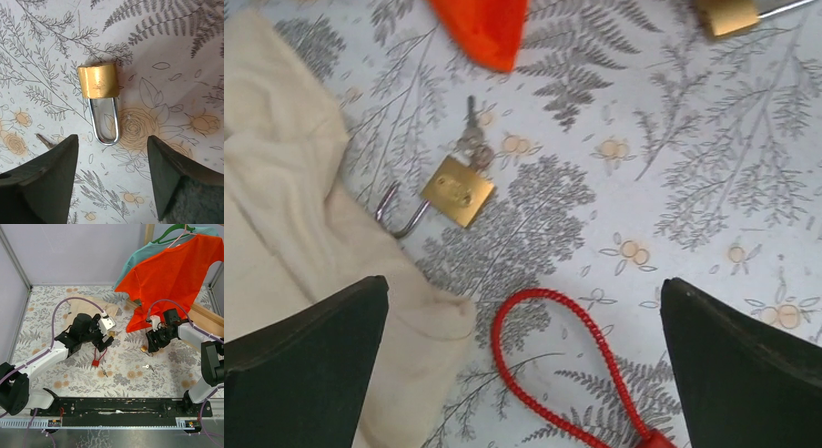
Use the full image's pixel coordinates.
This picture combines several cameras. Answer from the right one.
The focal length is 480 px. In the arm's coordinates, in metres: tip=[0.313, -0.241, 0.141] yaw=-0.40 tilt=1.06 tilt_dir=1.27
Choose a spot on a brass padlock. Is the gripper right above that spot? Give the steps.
Brass padlock: pixel (457, 190)
Going straight down, the gripper lands at: (564, 297)
Offset right in the picture ≈ -0.062 m
Offset up in the picture ≈ 0.063 m
Picture right, in the arm's axes = (cos(yaw), sin(yaw)) = (cos(-0.40), sin(-0.40)) = (0.921, -0.389)
Picture up, in the arm's axes = (-sin(yaw), cos(yaw)) = (0.389, 0.921)
Move = offset right * picture right + offset up * picture up = -0.062 * (0.921, -0.389) + 0.063 * (0.389, 0.921) = (-0.033, 0.082) m
Target = tip + move = (0.313, -0.241) + (-0.033, 0.082) = (0.280, -0.159) m
Distance to move = sqrt((-0.033)^2 + 0.082^2) = 0.088 m
Lined up (within 0.02 m)? 0.088 >= 0.02, so no
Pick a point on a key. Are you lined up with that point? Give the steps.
Key: pixel (471, 144)
Going straight down, the gripper lands at: (564, 297)
Offset right in the picture ≈ -0.057 m
Offset up in the picture ≈ 0.094 m
Picture right, in the arm's axes = (cos(yaw), sin(yaw)) = (cos(-0.40), sin(-0.40)) = (0.921, -0.389)
Picture up, in the arm's axes = (-sin(yaw), cos(yaw)) = (0.389, 0.921)
Move = offset right * picture right + offset up * picture up = -0.057 * (0.921, -0.389) + 0.094 * (0.389, 0.921) = (-0.016, 0.109) m
Target = tip + move = (0.313, -0.241) + (-0.016, 0.109) = (0.297, -0.132) m
Distance to move = sqrt((-0.016)^2 + 0.109^2) = 0.110 m
Lined up (within 0.02 m)? 0.110 >= 0.02, so no
